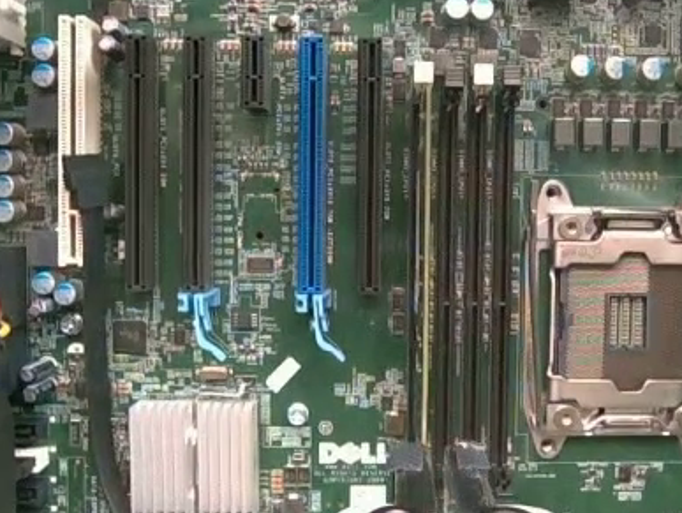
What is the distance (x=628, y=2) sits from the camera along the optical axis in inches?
9.48

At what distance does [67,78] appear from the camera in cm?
24.2

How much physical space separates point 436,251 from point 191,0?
4.97 inches

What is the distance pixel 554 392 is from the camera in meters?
0.249

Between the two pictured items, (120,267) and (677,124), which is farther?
(120,267)

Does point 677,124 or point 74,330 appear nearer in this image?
point 677,124

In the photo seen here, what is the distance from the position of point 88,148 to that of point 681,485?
0.816 ft

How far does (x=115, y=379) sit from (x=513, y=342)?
147 mm

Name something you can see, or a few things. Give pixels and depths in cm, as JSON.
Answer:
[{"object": "empty silver processor socket", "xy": [626, 312], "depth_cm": 24.8}]

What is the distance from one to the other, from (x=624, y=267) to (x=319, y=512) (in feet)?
0.474

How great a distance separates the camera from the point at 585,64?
0.780 ft

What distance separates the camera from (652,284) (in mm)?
246

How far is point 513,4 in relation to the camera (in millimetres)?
245

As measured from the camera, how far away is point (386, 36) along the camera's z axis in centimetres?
24.9

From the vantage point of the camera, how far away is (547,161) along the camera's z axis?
24.8 cm

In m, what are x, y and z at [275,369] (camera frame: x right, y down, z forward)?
(-0.023, 0.041, 0.260)

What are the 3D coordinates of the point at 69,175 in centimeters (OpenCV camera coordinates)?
(-8.8, -2.7, 23.4)
